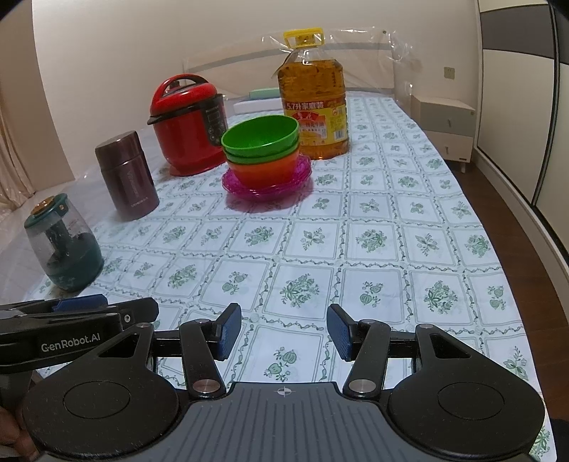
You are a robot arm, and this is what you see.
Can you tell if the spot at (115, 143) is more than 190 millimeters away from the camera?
Yes.
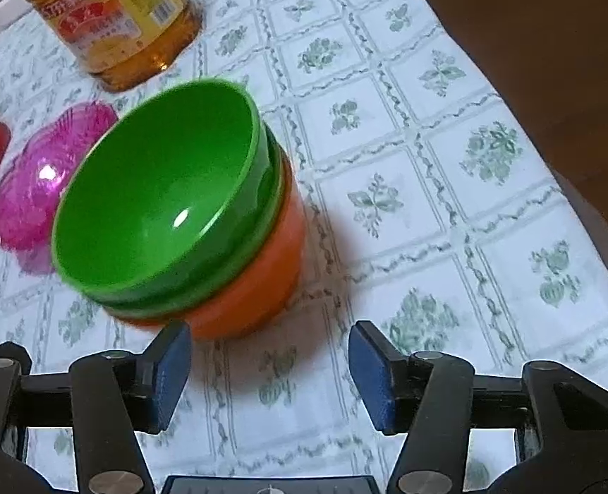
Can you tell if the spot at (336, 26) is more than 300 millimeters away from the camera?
Yes.
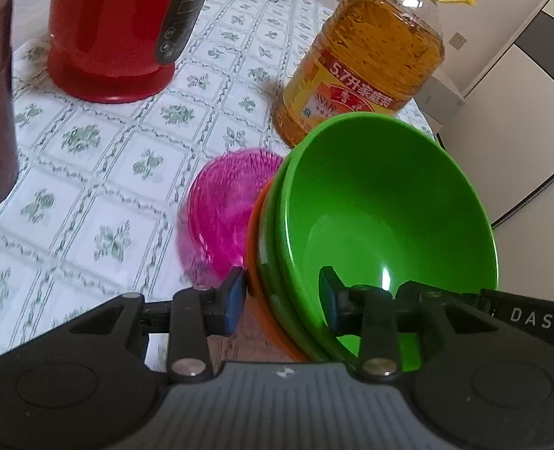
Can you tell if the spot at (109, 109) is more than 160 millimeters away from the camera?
Yes.
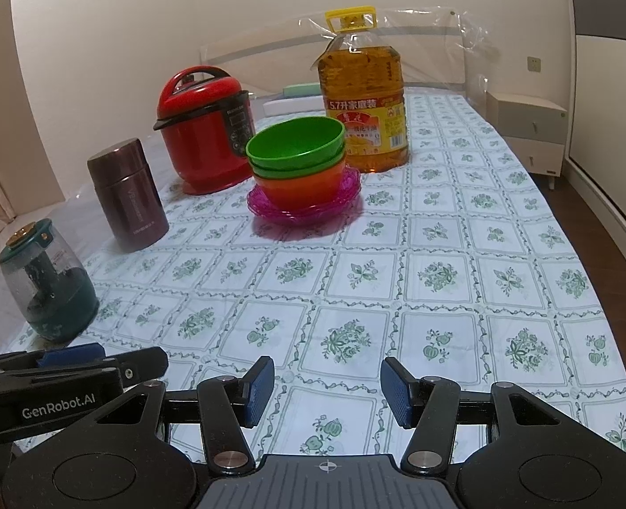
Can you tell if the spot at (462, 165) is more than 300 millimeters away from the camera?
Yes.
